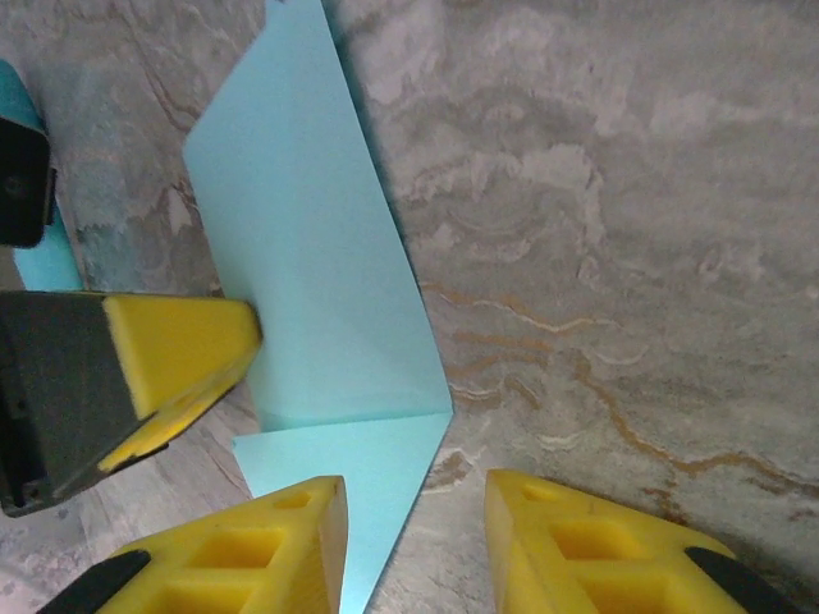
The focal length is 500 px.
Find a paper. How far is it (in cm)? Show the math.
Position in the image: (300, 227)
Opposite edges: (239, 63), (383, 564)
Apparent size = √((383 - 239)² + (564 - 63)²) = 521 px
Real size ≈ 14.5 cm
Depth = focal length × real size / apparent size = 500 × 14.5 / 521 = 13.9 cm
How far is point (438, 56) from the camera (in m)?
0.094
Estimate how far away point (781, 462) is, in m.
0.067
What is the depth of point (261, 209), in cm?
14.7
